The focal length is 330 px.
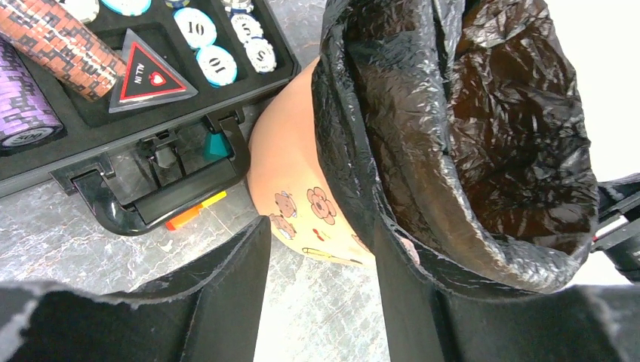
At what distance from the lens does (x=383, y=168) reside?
168 mm

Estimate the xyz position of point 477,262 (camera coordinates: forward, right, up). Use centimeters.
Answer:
(16.4, 7.7, -4.1)

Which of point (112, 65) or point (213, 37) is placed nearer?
point (112, 65)

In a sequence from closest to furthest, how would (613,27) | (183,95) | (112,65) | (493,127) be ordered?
1. (112,65)
2. (183,95)
3. (493,127)
4. (613,27)

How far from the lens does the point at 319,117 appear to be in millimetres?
191

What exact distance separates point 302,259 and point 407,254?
29.6 centimetres

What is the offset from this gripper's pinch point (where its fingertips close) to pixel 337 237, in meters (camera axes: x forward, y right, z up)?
(0.099, 0.011, -0.023)

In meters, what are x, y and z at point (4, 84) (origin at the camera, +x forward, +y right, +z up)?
(0.200, -0.198, 0.060)

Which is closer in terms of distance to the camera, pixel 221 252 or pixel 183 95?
pixel 221 252

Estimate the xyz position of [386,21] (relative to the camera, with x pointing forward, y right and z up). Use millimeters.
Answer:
(163, 30, 81)

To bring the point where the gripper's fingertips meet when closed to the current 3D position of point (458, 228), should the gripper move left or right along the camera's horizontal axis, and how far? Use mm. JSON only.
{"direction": "right", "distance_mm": 66}

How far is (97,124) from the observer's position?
0.796ft

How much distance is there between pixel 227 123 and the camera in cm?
30.6

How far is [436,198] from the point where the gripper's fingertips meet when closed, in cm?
5.5

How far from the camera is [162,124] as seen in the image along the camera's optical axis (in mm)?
264

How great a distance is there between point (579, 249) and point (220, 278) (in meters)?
0.248

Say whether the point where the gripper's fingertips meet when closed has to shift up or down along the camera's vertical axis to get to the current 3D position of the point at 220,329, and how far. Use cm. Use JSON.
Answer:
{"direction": "down", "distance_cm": 1.7}

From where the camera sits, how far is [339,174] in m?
0.194

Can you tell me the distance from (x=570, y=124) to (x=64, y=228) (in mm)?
433

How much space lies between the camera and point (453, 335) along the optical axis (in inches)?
2.27

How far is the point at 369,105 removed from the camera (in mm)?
165

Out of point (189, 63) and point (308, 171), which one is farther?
point (189, 63)

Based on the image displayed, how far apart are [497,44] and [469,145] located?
9.5 cm

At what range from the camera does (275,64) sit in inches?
13.82

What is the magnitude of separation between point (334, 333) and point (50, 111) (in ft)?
1.140

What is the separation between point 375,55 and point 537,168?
0.729 feet

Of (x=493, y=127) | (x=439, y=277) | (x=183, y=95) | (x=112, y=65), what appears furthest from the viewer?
(x=493, y=127)
